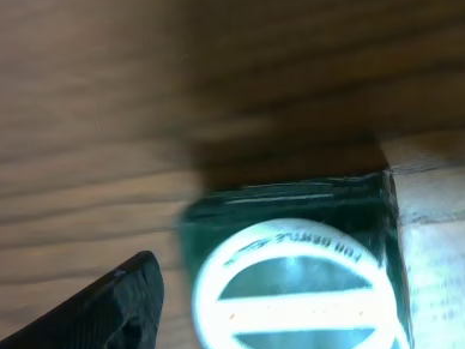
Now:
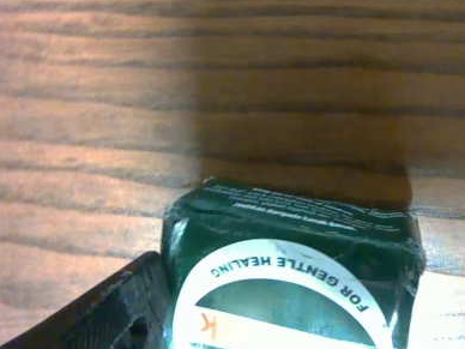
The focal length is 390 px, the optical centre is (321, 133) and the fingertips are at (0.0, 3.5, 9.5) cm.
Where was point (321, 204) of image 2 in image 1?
[304, 183]
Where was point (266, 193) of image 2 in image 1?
[256, 187]
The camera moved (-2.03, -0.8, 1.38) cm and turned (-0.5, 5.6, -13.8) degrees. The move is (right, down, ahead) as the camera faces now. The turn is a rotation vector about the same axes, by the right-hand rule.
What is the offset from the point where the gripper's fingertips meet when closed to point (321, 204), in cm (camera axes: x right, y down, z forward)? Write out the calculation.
Same point in image 1: (304, 183)
Lens distortion: small
Corrected for the turn = (304, 183) rotated by (0.5, -5.6, 13.8) degrees = (255, 170)
Shift in x = 255 − 321 = -66 px
Pixels from centre = 255 − 321 = -66 px
Depth = (focal length × move right − pixels from centre × move ahead) ÷ shift = (390 × (-2.03) − (-66) × 1.38) ÷ (-66) = (-791.7 − (-91.08)) ÷ (-66) = -700.62 ÷ (-66) = 10.6 cm
Right of the camera = (x − centre x) × depth ÷ focal length = (321 − 321) × 10.6 ÷ 390 = 0.0 cm
Down from the camera = (y − centre y) × depth ÷ focal length = (204 − 133) × 10.6 ÷ 390 = 1.9 cm
From the fingertips = (right, down, depth) − fingertips = (0.0, 1.9, 10.6) − (0.0, 3.5, 9.5) = (0.0, -1.6, 1.1) cm
Between the fingers? no
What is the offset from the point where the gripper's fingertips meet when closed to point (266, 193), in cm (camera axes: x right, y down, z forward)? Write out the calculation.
Same point in image 1: (256, 187)
Lens distortion: small
Corrected for the turn = (256, 187) rotated by (0.5, -5.6, 13.8) degrees = (206, 163)
Shift in x = 206 − 266 = -60 px
Pixels from centre = 206 − 321 = -115 px
Depth = (focal length × move right − pixels from centre × move ahead) ÷ shift = (390 × (-2.03) − (-115) × 1.38) ÷ (-60) = (-791.7 − (-158.7)) ÷ (-60) = -633 ÷ (-60) = 10.6 cm
Right of the camera = (x − centre x) × depth ÷ focal length = (266 − 321) × 10.6 ÷ 390 = -1.5 cm
Down from the camera = (y − centre y) × depth ÷ focal length = (193 − 133) × 10.6 ÷ 390 = 1.6 cm
From the fingertips = (right, down, depth) − fingertips = (-1.5, 1.6, 10.6) − (0.0, 3.5, 9.5) = (-1.5, -1.9, 1.1) cm
Between the fingers? no
